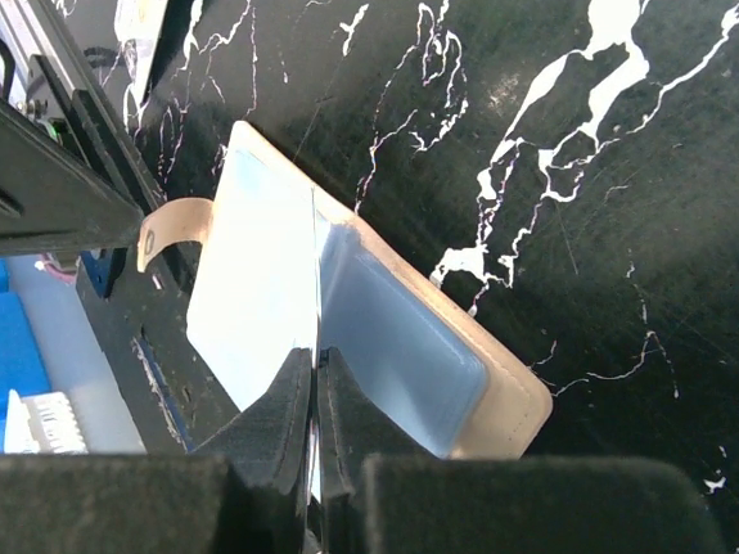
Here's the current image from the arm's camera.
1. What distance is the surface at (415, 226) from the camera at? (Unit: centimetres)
about 16.6 centimetres
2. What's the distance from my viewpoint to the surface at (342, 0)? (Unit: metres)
about 0.175 metres
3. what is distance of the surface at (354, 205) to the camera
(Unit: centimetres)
about 18.3 centimetres
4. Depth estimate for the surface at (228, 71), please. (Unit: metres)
about 0.225 metres
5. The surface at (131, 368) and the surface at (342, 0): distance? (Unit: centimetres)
about 26.1 centimetres
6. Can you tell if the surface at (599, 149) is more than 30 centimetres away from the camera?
no
